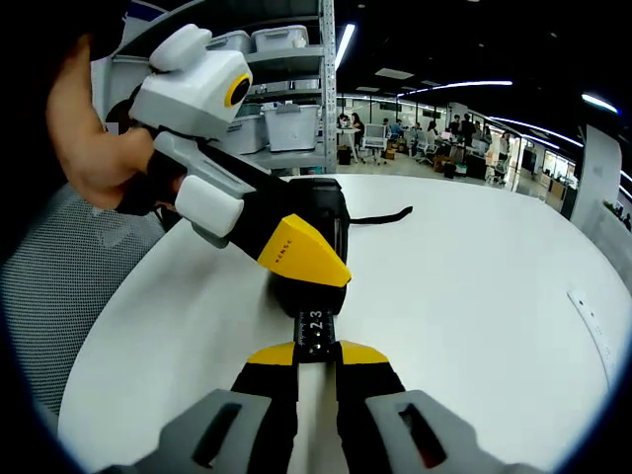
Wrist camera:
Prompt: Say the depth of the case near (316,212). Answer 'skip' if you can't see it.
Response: 11.9 centimetres

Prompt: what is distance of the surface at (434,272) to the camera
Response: 18.3 centimetres

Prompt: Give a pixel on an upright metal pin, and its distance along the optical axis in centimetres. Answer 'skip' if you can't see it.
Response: skip

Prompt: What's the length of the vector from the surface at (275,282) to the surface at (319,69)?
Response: 131.6 centimetres

